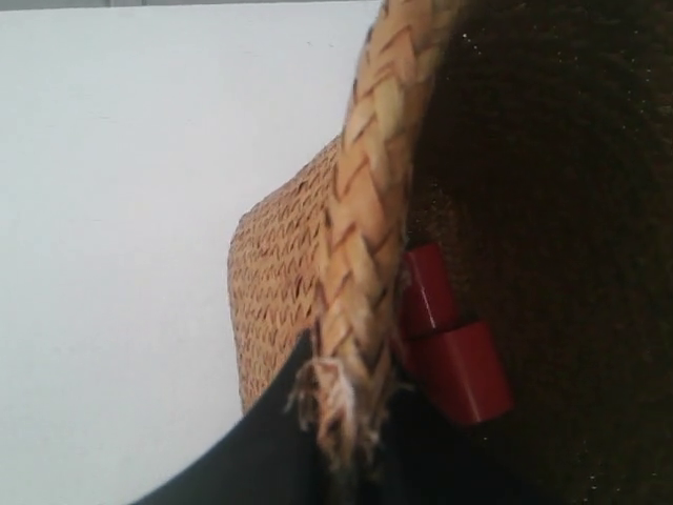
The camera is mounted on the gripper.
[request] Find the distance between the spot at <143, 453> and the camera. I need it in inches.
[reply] 13.2
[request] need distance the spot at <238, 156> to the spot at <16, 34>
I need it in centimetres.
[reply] 23.8
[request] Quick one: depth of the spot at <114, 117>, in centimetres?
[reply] 47.2
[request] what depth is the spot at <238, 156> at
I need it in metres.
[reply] 0.487
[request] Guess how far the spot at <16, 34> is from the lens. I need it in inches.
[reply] 19.4
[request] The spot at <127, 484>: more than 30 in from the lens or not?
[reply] No.
